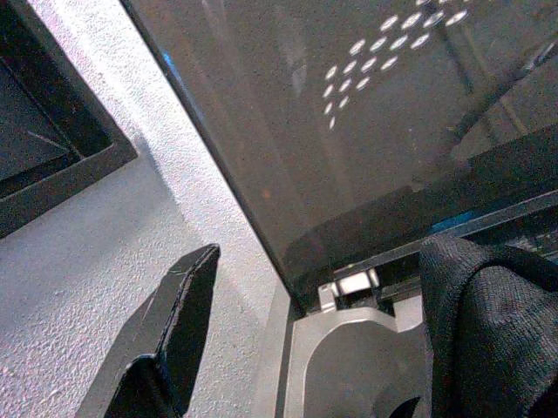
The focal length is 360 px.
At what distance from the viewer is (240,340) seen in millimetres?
456

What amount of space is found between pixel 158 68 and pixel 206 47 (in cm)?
3.4

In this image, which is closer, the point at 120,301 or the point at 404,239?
the point at 404,239

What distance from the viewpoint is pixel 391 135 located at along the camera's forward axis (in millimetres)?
224

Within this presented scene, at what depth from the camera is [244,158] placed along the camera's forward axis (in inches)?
9.39

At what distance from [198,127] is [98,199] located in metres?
0.17

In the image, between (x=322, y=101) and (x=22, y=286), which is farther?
(x=22, y=286)

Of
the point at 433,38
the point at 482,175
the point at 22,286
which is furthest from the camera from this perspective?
the point at 22,286

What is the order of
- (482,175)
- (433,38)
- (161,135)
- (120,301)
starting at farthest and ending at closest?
(161,135)
(120,301)
(482,175)
(433,38)

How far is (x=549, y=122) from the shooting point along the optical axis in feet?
0.69

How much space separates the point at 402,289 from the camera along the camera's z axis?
0.809 feet

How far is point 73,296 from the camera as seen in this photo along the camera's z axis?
29.5cm

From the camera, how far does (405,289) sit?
246 mm

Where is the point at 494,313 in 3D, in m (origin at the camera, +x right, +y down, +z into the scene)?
(0.041, 0.021, 0.066)

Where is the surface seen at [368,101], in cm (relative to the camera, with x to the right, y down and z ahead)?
(5.5, -6.4, 21.7)

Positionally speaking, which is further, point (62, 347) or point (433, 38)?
point (62, 347)

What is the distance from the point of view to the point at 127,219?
0.37 m

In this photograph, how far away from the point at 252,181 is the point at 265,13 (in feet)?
0.34

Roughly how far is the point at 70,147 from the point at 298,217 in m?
0.26

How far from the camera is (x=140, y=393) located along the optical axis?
0.07 m

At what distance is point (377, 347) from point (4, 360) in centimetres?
25.7

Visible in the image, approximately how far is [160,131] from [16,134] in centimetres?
14.4

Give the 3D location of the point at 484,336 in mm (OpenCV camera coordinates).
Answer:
(41, 26, 68)
